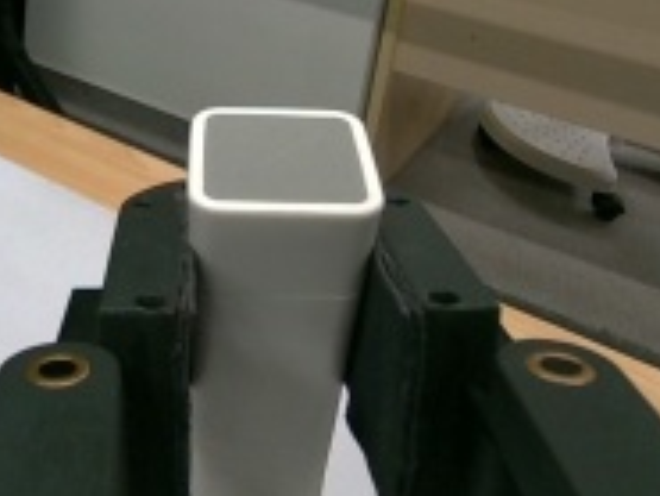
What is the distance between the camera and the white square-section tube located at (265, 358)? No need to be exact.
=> About 88 mm
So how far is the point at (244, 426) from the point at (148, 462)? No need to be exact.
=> About 20 mm
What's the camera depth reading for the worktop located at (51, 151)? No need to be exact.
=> About 541 mm
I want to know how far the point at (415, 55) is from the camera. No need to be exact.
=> About 1467 mm
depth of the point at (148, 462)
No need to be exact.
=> About 71 mm
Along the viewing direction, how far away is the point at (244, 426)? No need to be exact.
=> About 89 mm
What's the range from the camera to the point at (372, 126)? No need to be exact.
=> About 1551 mm
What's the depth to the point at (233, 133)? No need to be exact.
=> About 86 mm
